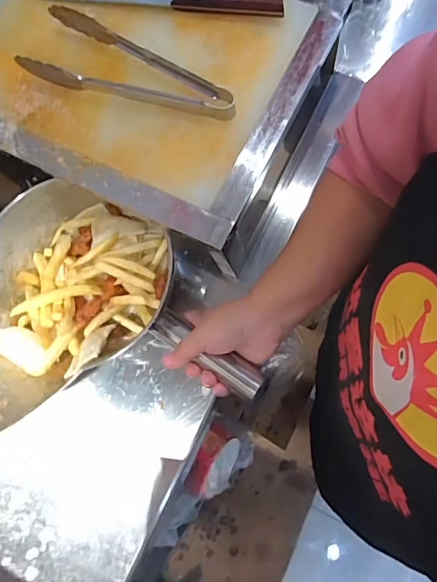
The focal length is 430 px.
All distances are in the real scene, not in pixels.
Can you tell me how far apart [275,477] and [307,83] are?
41.04 inches

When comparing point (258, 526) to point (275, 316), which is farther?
point (258, 526)

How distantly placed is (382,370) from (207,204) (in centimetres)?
23.3

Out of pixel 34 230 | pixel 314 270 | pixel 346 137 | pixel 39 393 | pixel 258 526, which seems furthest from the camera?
pixel 258 526

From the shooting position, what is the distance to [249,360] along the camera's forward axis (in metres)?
0.43

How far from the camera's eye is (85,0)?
1.621ft

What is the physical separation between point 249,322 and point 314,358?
0.48 metres

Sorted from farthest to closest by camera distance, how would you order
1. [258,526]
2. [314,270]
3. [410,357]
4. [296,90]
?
[258,526] > [296,90] > [314,270] > [410,357]

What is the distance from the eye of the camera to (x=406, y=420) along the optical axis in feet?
0.88

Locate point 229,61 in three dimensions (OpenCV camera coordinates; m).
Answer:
(0.012, -0.258, 0.457)

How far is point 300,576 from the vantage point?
1.18 meters

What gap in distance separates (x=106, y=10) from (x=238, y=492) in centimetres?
112.4

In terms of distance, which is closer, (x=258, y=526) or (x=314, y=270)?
(x=314, y=270)

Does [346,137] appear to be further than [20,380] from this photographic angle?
No

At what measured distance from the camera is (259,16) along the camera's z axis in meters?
0.45

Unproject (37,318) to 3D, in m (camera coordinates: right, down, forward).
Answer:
(-0.192, 0.025, 0.515)

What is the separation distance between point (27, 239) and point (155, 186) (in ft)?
0.64

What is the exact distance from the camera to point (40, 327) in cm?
50.1

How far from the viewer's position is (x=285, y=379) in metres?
0.86

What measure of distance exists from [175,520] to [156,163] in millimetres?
661

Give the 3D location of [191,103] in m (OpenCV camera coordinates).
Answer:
(-0.027, -0.195, 0.433)

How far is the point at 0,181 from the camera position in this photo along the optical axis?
22.26 inches

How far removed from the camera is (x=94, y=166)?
0.45m
